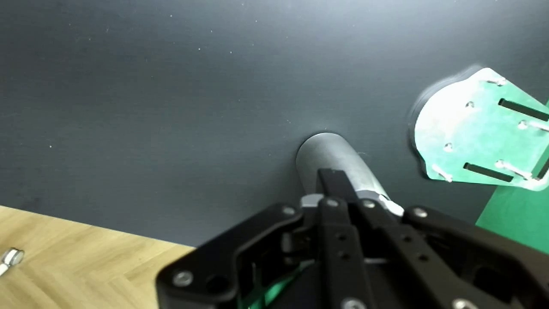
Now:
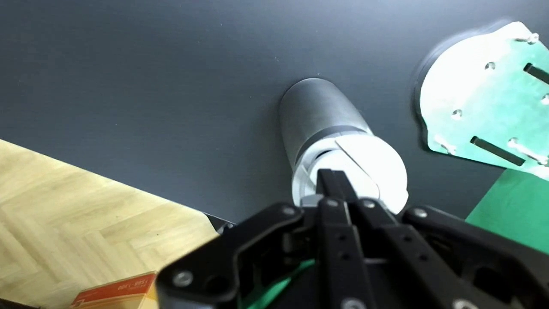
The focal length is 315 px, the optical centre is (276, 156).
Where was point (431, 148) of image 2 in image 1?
[430, 177]
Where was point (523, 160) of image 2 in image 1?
[511, 177]
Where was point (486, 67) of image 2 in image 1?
[466, 105]
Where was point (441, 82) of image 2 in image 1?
[431, 123]
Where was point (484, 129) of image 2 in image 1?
[473, 156]
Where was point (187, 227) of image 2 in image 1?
hidden
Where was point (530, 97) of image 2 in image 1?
[508, 124]
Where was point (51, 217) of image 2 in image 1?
[77, 267]
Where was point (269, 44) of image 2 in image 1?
[282, 110]
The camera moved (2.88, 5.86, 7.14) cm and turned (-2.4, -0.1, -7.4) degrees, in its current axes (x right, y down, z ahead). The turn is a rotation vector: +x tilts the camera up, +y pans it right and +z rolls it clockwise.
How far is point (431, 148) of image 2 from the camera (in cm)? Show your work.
In image 1: (430, 177)
Lens distortion: small
Corrected for the turn = (430, 177) rotated by (2.4, 0.1, 7.4) degrees = (427, 183)
Parallax in y = 183 - 148 = 35 px
Pixels from centre = 183 - 156 = 27 px
Depth = (focal length · move down - pixels from centre · move ahead) / parallax = (315 · 5.86 - 27 · 7.14) / 35 = (1845.9 - 192.78) / 35 = 1653.12 / 35 = 47.2 cm
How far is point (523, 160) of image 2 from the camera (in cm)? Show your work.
In image 1: (511, 177)
Lens distortion: small
Corrected for the turn = (511, 177) rotated by (2.4, 0.1, 7.4) degrees = (507, 194)
Parallax in y = 194 - 160 = 34 px
Pixels from centre = 194 - 156 = 38 px
Depth = (focal length · move down - pixels from centre · move ahead) / parallax = (315 · 5.86 - 38 · 7.14) / 34 = (1845.9 - 271.32) / 34 = 1574.58 / 34 = 46.3 cm
